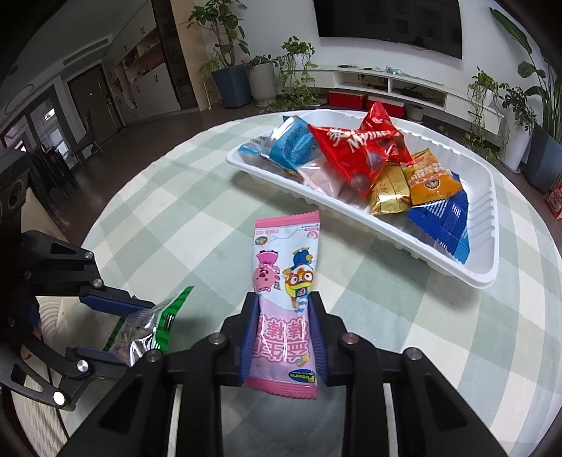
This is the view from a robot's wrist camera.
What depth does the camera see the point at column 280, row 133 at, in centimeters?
20.2 centimeters
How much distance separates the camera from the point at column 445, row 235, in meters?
0.119 meters
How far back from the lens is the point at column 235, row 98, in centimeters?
200.7 centimeters
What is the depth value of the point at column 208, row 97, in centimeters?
235.6 centimeters
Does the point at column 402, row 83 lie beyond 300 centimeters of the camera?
nope
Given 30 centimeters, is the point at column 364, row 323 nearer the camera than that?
yep
